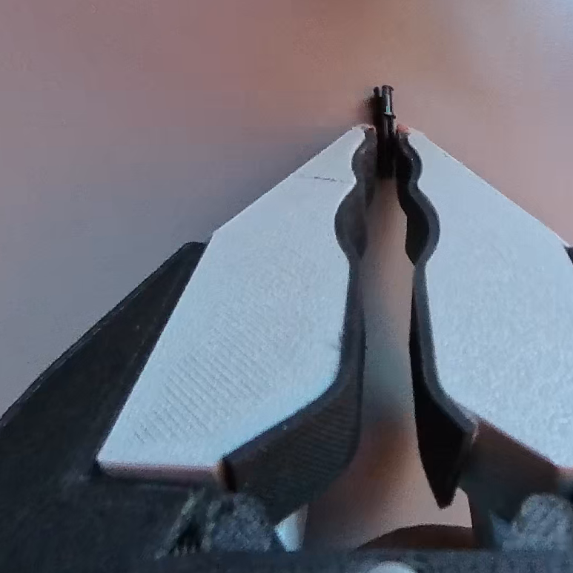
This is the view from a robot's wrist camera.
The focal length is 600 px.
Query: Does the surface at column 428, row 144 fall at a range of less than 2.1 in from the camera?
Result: No.
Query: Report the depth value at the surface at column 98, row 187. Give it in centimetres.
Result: About 15.9 cm.
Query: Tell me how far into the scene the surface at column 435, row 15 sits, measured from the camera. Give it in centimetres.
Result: Maybe 14.8 cm.
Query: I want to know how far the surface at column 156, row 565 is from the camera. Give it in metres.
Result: It's 0.059 m away.
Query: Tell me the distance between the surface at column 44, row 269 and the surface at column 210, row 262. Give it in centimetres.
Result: About 7.9 cm, straight-line.
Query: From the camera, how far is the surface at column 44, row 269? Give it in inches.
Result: Around 6.3 in.
